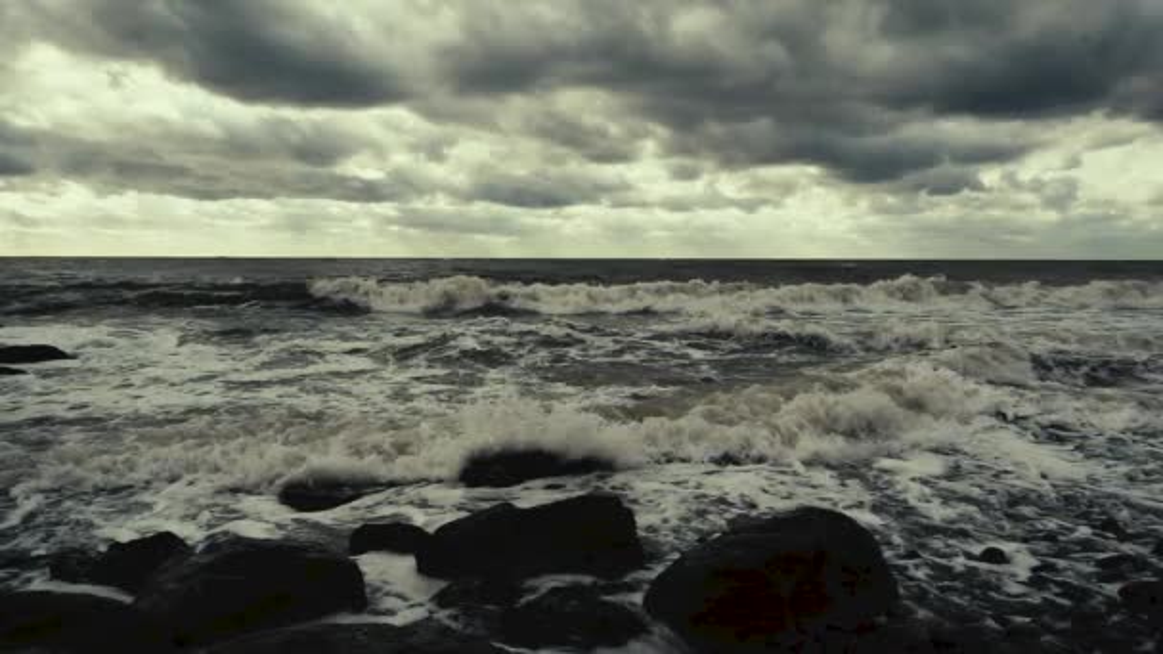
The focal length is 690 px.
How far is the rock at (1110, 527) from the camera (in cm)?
597.7
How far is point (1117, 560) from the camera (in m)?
5.328
